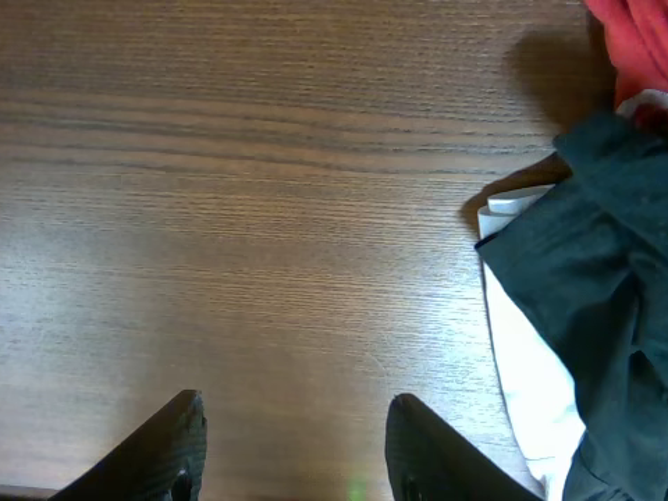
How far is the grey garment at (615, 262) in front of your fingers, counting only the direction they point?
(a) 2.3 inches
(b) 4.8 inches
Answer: (b)
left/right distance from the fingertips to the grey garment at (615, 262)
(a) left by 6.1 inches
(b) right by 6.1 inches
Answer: (b)
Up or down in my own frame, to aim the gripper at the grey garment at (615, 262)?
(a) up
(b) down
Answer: (b)
